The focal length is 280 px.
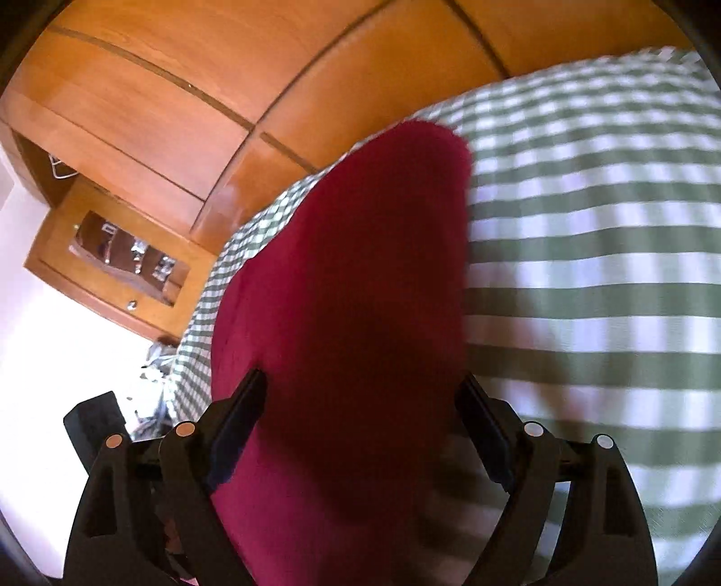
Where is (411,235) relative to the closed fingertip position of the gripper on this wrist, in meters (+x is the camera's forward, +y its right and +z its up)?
(0.001, 0.023, 0.068)

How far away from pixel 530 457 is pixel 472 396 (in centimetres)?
3.7

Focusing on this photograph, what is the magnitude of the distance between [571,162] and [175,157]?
0.732 metres

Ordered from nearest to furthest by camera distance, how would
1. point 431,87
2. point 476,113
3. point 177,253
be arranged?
point 476,113, point 431,87, point 177,253

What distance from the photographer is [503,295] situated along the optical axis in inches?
4.78

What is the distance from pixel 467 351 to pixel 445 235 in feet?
0.190

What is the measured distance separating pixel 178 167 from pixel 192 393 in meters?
0.535

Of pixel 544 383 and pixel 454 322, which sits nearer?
pixel 544 383

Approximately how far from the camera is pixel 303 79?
30.1 centimetres

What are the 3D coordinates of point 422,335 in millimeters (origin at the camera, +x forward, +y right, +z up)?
(114, 26, -15)

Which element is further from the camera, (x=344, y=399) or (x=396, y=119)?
(x=396, y=119)

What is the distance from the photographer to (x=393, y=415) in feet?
0.348

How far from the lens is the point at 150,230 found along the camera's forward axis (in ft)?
4.891

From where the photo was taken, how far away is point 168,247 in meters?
1.619

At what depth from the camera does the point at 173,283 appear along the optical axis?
1.878m

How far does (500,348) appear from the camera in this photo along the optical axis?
0.366 ft

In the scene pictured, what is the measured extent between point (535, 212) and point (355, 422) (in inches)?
5.49

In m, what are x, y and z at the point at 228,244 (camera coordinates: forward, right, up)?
(0.701, -0.369, 0.157)

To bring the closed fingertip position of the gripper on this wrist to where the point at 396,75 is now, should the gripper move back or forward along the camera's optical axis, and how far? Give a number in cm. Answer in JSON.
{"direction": "forward", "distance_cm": 14.1}

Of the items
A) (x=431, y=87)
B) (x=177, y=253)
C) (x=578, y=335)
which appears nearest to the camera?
(x=578, y=335)

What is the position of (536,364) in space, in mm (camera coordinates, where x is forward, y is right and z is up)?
(96, 73, -27)

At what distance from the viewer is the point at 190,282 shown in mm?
1828

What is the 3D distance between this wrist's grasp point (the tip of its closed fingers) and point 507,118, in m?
0.217

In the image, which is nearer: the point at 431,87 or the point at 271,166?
the point at 431,87

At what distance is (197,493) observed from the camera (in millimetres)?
44

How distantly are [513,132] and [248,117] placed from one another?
0.433 m

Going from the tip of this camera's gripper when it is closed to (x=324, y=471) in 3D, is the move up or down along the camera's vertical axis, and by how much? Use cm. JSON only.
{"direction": "down", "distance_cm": 3.6}
